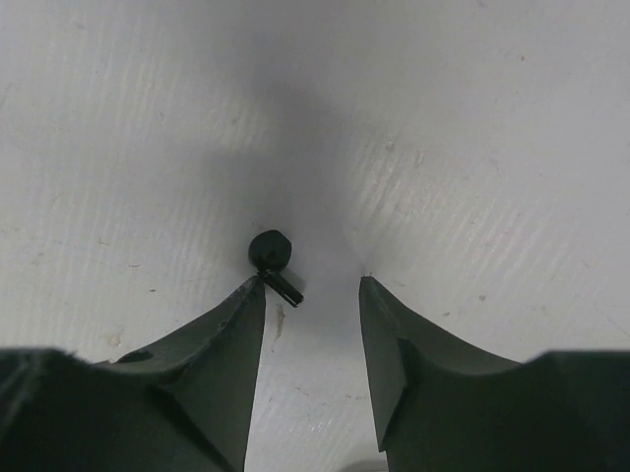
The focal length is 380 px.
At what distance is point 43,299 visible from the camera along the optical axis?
148 mm

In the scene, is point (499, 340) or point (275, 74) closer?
point (275, 74)

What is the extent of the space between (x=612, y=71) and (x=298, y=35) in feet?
0.37

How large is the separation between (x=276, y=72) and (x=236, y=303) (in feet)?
0.25

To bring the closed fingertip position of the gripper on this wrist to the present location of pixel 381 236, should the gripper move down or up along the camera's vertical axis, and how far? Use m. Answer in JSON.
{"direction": "up", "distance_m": 0.018}

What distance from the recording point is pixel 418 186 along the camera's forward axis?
14.4 centimetres

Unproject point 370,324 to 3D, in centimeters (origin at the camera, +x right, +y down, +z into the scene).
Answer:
(1.7, 2.7, 11.9)

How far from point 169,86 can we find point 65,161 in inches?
1.80

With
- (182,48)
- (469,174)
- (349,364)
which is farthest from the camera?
(349,364)

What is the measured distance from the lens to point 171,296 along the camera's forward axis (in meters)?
0.15

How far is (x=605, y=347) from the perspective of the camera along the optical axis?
175mm

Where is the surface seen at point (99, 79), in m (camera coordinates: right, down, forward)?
(-0.071, -0.053, 0.125)

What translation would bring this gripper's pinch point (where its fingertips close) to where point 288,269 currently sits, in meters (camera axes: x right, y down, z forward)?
(-0.009, -0.005, 0.002)

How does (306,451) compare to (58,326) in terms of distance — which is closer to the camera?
(58,326)

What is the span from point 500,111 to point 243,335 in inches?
4.63

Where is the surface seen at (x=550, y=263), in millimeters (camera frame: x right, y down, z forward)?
(98, 10, 159)

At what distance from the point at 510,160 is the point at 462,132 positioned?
2.3cm

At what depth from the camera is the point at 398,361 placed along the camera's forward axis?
0.267 ft

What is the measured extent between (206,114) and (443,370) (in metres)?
0.11

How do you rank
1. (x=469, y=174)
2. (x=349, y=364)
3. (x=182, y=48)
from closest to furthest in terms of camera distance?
(x=182, y=48), (x=469, y=174), (x=349, y=364)

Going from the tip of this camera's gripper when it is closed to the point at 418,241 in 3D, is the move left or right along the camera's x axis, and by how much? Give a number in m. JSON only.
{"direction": "right", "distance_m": 0.042}

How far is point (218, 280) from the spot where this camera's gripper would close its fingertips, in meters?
0.04

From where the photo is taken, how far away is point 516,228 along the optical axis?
0.15 metres

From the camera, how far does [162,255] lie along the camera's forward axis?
0.15 meters

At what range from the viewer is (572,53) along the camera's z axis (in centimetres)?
13.3

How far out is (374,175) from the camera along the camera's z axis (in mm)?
142

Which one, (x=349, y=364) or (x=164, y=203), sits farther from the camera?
(x=349, y=364)
